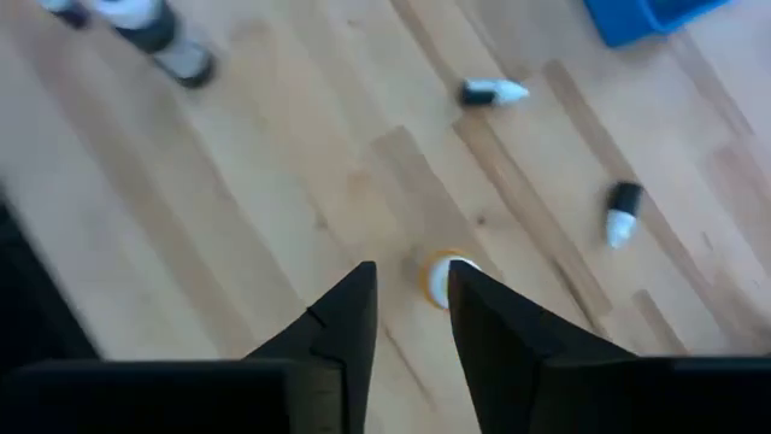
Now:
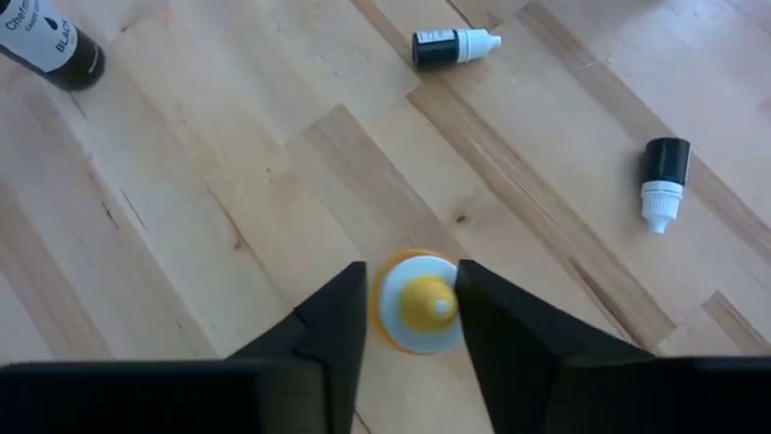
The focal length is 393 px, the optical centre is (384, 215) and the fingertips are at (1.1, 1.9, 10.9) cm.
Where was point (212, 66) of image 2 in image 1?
[303, 82]
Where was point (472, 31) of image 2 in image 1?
[508, 83]
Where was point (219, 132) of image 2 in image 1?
[308, 136]
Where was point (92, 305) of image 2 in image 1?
[210, 260]
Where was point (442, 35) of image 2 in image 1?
[486, 85]
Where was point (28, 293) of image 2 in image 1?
[162, 248]
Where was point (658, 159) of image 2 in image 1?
[621, 196]
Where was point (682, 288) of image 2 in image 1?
[621, 284]
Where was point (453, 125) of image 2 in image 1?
[484, 152]
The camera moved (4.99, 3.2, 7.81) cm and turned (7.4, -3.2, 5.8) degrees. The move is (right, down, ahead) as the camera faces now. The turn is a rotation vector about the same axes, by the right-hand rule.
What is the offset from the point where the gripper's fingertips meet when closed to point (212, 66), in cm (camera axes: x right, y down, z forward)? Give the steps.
Match in image 1: (303, 82)
Lens distortion: small
With the camera's turn undone = (303, 82) rotated by (-7.4, 3.2, -5.8) degrees = (318, 145)
Parallax in x = 318 − 212 = 106 px
Pixels from centre = 318 − 384 = -66 px
Depth = (focal length × move right − pixels from centre × move ahead) / parallax = (393 × 4.99 − (-66) × 7.81) / 106 = (1961.07 − (-515.46)) / 106 = 2476.53 / 106 = 23.4 cm
Right of the camera = (x − centre x) × depth / focal length = (212 − 384) × 23.4 / 393 = -10.2 cm
Down from the camera = (y − centre y) × depth / focal length = (66 − 215) × 23.4 / 393 = -8.9 cm
Offset = (right, down, depth) − fingertips = (-10.2, -8.9, 23.4) − (1.1, 1.9, 10.9) = (-11.3, -10.8, 12.5) cm
If I closed now, would that point be between the fingertips? no
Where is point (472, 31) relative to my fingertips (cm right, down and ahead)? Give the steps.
Match in image 1: (508, 83)
Lens distortion: small
With the camera's turn undone = (508, 83) rotated by (-7.4, 3.2, -5.8) degrees = (516, 123)
Parallax in y = 123 − 31 = 92 px
Pixels from centre = 123 − 215 = -92 px
Depth = (focal length × move down − pixels from centre × move ahead) / parallax = (393 × 3.2 − (-92) × 7.81) / 92 = (1257.6 − (-718.52)) / 92 = 1976.12 / 92 = 21.5 cm
Right of the camera = (x − centre x) × depth / focal length = (472 − 384) × 21.5 / 393 = 4.8 cm
Down from the camera = (y − centre y) × depth / focal length = (31 − 215) × 21.5 / 393 = -10.1 cm
Offset = (right, down, depth) − fingertips = (4.8, -10.1, 21.5) − (1.1, 1.9, 10.9) = (3.7, -12.0, 10.6) cm
If I closed now, would that point be between the fingertips? no
